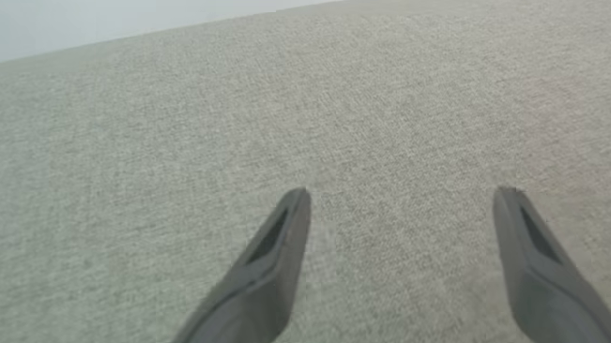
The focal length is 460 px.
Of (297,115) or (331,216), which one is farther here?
(297,115)

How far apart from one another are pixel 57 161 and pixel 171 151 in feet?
0.131

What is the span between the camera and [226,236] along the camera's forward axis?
14.0cm

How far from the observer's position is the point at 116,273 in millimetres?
135

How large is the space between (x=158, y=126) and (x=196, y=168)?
1.39 inches

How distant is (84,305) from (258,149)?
0.072 meters

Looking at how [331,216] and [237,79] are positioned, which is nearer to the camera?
[331,216]

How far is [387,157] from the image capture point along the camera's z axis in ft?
0.519

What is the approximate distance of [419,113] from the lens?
0.576 ft

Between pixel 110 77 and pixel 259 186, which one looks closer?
pixel 259 186

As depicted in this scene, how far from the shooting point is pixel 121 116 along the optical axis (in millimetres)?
199

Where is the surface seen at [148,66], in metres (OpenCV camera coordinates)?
(-0.072, -0.050, 0.235)

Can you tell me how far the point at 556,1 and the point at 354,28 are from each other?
0.415ft

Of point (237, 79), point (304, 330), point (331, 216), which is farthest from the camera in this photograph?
point (237, 79)

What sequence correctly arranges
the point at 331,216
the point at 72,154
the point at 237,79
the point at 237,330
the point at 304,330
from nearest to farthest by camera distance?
the point at 237,330, the point at 304,330, the point at 331,216, the point at 72,154, the point at 237,79

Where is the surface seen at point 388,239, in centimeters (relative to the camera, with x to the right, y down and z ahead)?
(2.4, 2.0, 13.1)

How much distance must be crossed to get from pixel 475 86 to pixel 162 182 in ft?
0.418

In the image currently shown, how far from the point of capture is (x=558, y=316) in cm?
6.8

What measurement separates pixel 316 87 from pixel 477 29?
0.099 metres

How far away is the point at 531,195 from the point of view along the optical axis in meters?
0.136

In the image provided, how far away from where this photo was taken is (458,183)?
0.474 feet

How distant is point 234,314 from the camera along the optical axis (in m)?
0.077

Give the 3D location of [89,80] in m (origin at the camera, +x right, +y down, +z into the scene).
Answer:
(-0.096, -0.041, 0.230)
